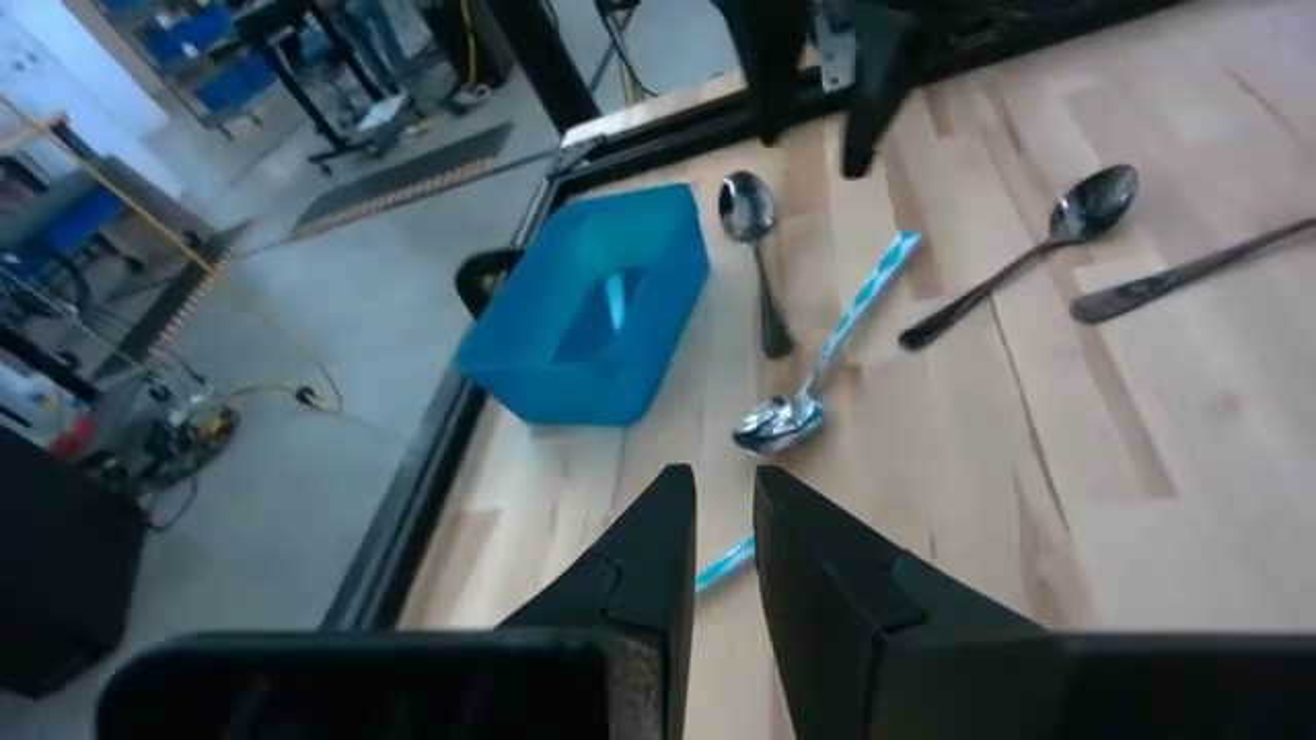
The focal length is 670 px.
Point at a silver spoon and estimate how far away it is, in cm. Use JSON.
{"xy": [747, 206], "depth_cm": 51.8}
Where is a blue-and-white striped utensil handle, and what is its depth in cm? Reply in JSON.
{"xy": [907, 239], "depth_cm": 43.9}
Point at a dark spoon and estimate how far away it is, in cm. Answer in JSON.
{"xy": [1113, 301], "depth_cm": 35.2}
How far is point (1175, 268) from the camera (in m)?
0.350
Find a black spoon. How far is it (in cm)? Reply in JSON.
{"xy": [1094, 204], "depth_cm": 38.5}
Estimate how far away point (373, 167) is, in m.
3.943
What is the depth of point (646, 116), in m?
0.752
